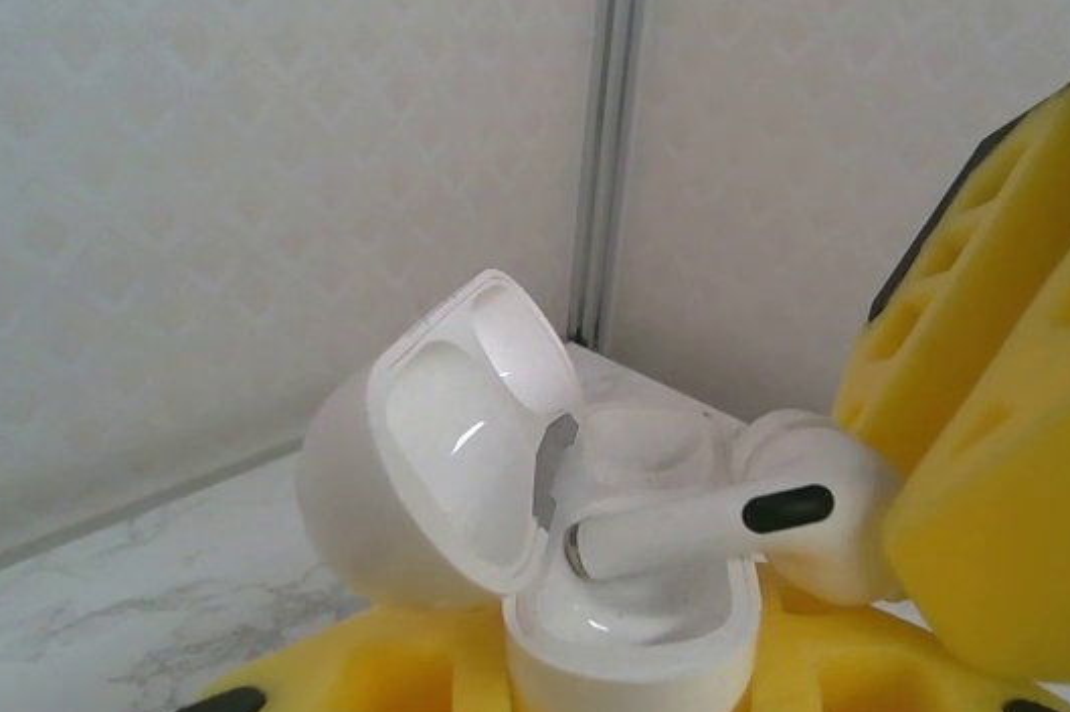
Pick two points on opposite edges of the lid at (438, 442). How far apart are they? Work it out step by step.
Physical size ≈ 2.2 cm
Edges: (373, 364), (539, 563)
Size in the image = √((539 - 373)² + (563 - 364)²) = 259 px
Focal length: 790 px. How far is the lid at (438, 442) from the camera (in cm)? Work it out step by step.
Distance = focal length × physical size / size in the image = 790 × 2.2 / 259 = 6.7 cm
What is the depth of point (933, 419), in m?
0.088
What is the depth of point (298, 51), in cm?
54.0
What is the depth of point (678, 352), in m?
0.864
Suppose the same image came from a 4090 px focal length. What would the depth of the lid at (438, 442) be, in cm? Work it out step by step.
Distance = focal length × physical size / size in the image = 4090 × 2.2 / 259 = 34.7 cm
